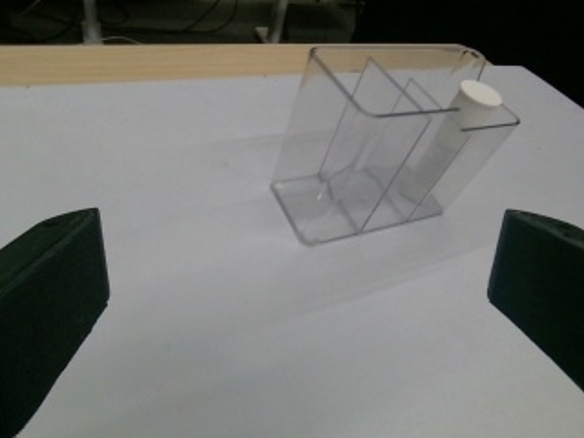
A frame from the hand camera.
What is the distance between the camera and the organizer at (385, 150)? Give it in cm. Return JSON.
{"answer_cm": 20}
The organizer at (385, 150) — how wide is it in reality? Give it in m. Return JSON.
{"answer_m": 0.13}
